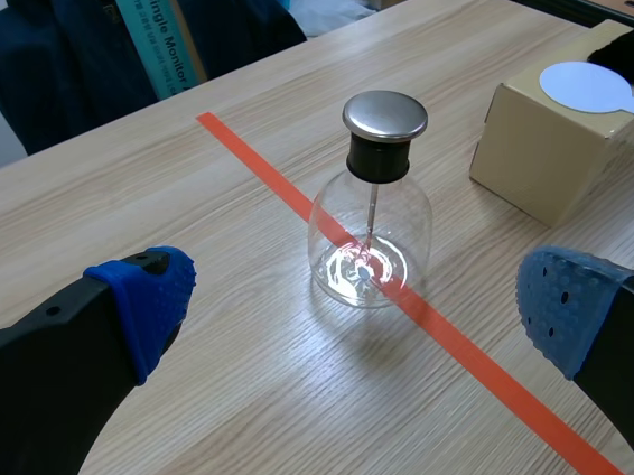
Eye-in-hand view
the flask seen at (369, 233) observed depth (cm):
30.2
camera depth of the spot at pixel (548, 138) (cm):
35.2
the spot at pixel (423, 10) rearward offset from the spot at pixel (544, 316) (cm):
58.6
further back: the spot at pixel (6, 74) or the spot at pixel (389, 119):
spot at pixel (6, 74)
